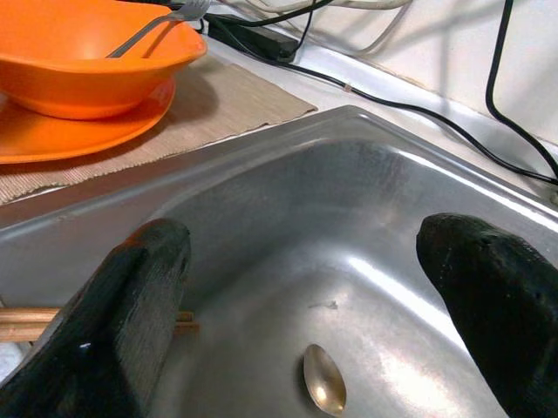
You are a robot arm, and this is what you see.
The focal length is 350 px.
Question: Need depth of the orange plate at (60, 131) from the camera.
Answer: 238 mm

Question: In this picture, how far from the camera is the spoon at (324, 380)?
Answer: 338 mm

Question: camera distance: point (343, 140) less than point (142, 240)? Write 1 for yes and 0 for no.
Answer: 0

